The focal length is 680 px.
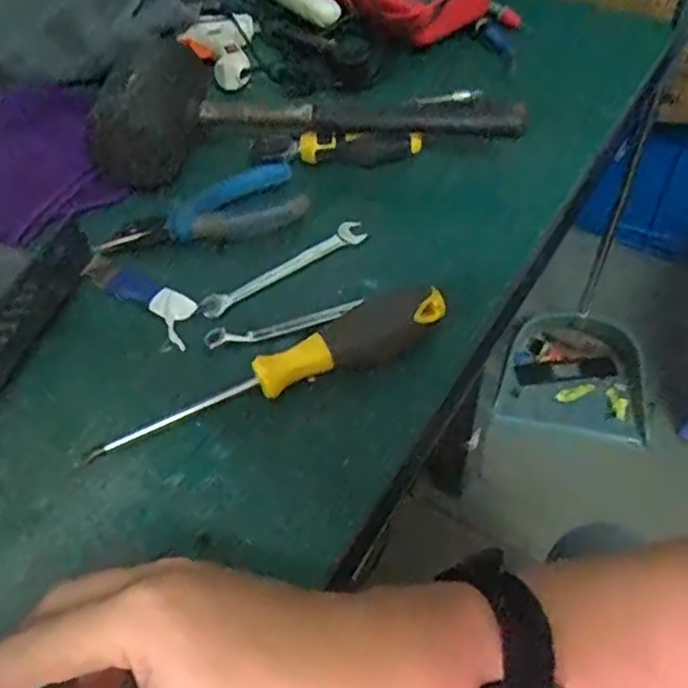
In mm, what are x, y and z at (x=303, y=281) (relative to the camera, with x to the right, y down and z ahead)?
(-25, -39, 427)

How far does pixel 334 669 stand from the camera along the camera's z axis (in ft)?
0.721

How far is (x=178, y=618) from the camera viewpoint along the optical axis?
0.215 metres

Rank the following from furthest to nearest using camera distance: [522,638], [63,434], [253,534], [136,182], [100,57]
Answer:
[100,57], [136,182], [63,434], [253,534], [522,638]

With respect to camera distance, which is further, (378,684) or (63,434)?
(63,434)

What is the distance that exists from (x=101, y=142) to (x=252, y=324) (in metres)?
0.183

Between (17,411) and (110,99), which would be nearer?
(17,411)

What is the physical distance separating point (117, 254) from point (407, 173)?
0.703ft

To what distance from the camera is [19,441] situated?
1.185 feet

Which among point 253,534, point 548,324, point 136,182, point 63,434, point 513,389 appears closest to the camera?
point 253,534

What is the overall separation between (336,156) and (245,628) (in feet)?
1.201

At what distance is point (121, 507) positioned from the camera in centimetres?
33.7

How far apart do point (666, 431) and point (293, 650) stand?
1.301 metres

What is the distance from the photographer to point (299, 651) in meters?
0.219

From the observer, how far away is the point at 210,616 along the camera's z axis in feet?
0.713

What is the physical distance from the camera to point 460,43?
2.071ft

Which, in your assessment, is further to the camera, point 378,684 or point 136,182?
point 136,182

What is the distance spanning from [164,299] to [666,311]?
1131mm

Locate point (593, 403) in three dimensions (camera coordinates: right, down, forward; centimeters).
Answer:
(50.8, 12.2, 138.1)

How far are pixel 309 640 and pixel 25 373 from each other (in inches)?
9.86

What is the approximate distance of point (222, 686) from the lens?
209 millimetres

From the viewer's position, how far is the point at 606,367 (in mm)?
1436

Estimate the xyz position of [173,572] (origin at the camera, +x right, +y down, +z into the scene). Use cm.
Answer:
(-5.8, 7.7, 23.0)
